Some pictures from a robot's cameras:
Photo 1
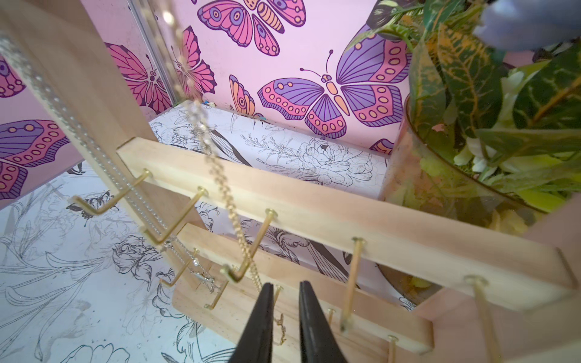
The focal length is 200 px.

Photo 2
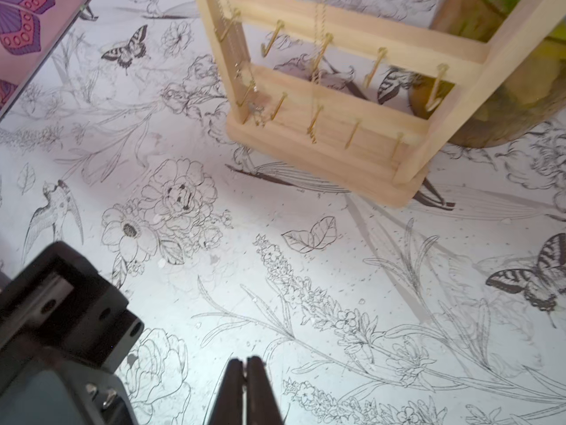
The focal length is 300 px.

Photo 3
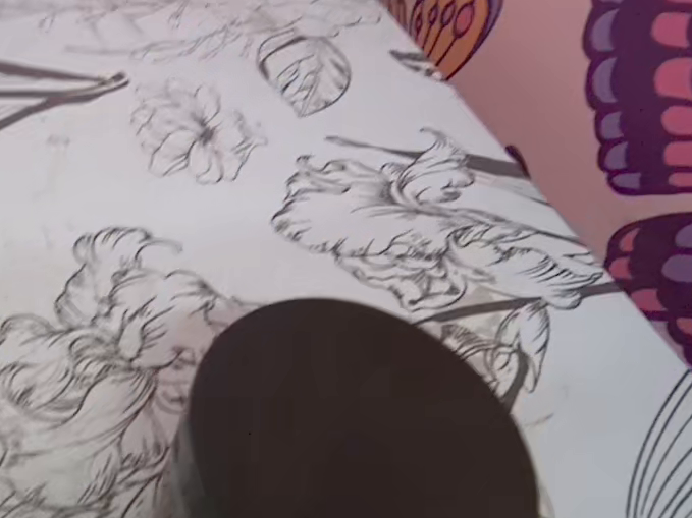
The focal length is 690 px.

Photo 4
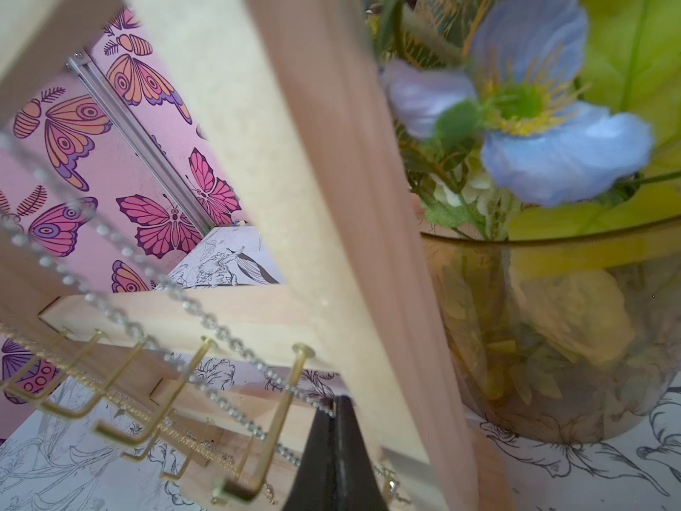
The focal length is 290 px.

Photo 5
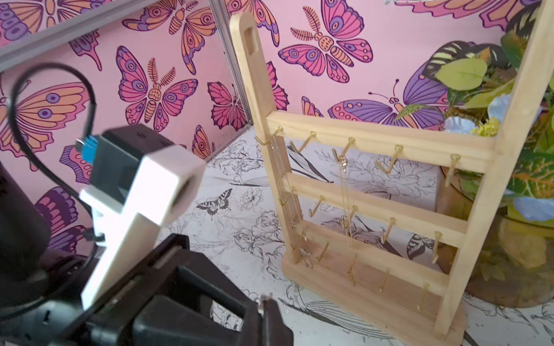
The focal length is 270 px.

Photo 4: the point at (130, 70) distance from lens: 0.487 meters.
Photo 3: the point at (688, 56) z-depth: 0.338 meters.
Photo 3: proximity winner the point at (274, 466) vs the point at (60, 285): The point at (274, 466).
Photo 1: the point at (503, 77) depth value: 0.126 meters.
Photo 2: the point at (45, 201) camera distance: 0.404 meters.
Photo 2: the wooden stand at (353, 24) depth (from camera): 0.214 meters.
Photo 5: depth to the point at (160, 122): 0.684 meters.
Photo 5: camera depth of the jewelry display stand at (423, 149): 0.219 meters.
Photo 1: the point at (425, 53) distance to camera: 0.127 meters.
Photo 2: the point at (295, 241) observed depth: 0.368 meters.
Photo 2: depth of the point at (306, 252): 0.364 meters.
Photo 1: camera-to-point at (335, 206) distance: 0.083 meters.
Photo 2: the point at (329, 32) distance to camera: 0.223 meters.
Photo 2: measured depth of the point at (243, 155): 0.396 meters.
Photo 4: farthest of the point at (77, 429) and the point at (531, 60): The point at (77, 429).
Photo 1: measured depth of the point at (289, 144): 0.410 meters.
